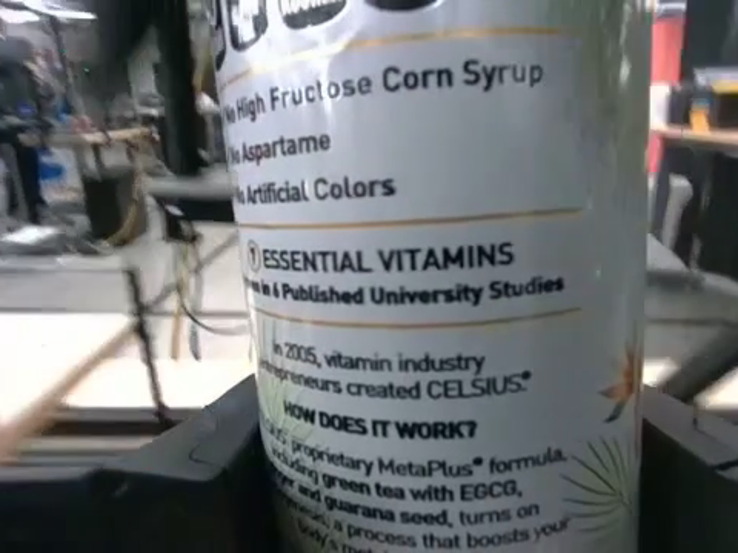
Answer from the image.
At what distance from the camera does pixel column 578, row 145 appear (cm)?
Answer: I'd estimate 5.3 cm.
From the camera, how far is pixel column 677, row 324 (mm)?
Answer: 2481 mm.
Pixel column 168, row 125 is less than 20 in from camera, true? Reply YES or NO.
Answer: NO
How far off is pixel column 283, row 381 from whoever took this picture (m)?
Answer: Approximately 0.064 m.
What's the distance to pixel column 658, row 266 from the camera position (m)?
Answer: Estimated at 3.035 m.
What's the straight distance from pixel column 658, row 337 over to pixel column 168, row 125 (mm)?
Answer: Somewhere around 2404 mm.
